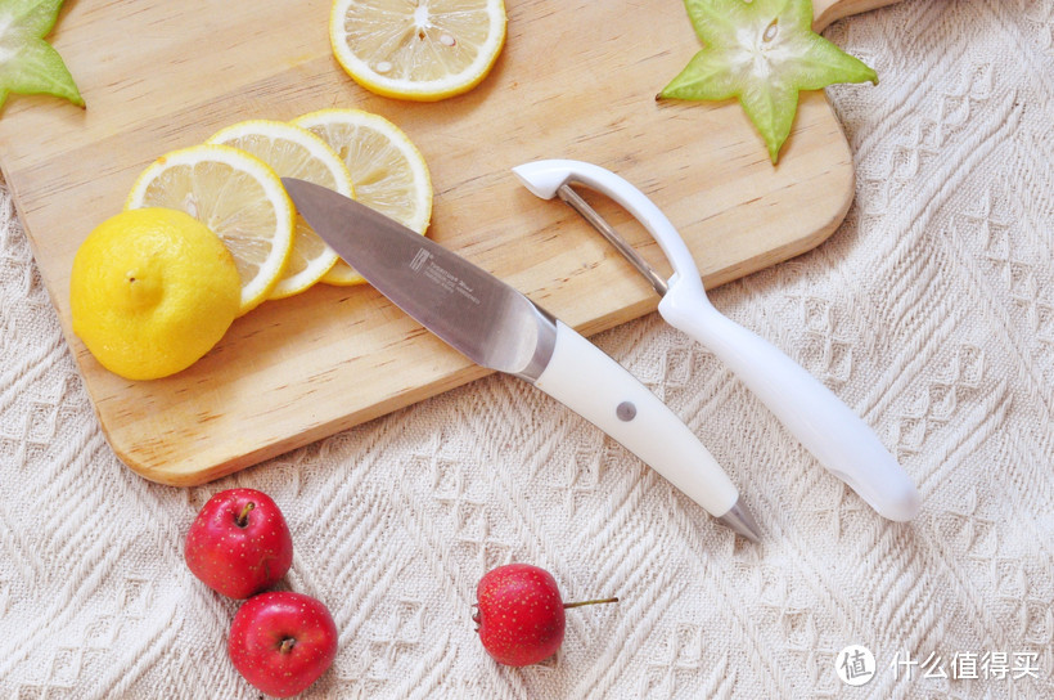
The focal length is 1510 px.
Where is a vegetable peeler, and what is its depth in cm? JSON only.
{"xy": [737, 341], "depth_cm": 53.6}
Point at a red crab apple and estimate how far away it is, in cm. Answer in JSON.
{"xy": [521, 614], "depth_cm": 52.5}
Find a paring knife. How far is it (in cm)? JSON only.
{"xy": [517, 344], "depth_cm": 54.2}
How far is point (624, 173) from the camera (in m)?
0.570
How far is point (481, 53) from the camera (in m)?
0.568
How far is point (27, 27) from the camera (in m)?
0.561
